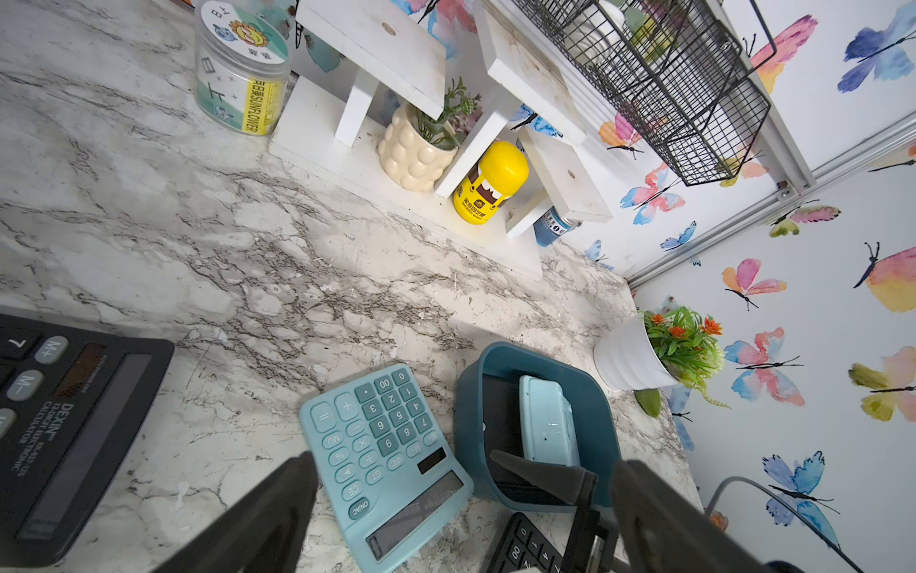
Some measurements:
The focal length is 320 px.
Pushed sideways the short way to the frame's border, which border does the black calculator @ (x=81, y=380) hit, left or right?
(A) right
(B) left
(B)
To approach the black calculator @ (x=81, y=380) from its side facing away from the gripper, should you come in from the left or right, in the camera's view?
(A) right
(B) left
(B)
